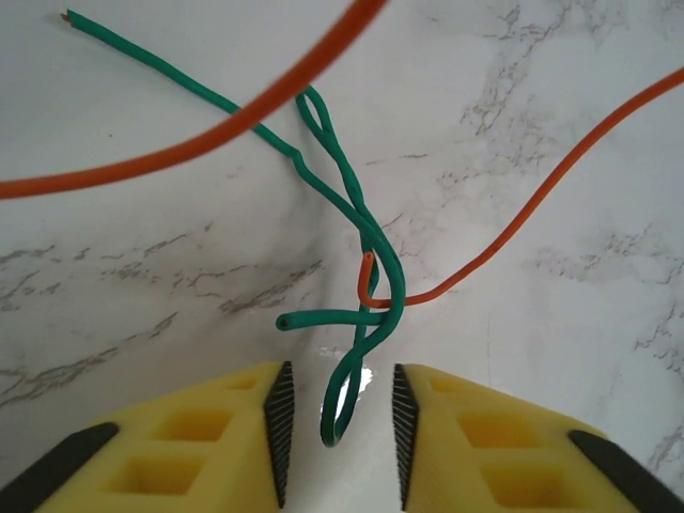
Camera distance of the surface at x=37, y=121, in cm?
8.3 centimetres
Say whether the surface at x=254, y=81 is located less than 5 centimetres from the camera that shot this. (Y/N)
N
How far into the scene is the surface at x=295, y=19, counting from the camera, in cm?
11.7 centimetres
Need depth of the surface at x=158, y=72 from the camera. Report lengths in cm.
9.6 centimetres
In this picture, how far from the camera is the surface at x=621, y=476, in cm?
5.5 centimetres
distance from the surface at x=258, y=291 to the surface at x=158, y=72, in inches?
2.2 inches
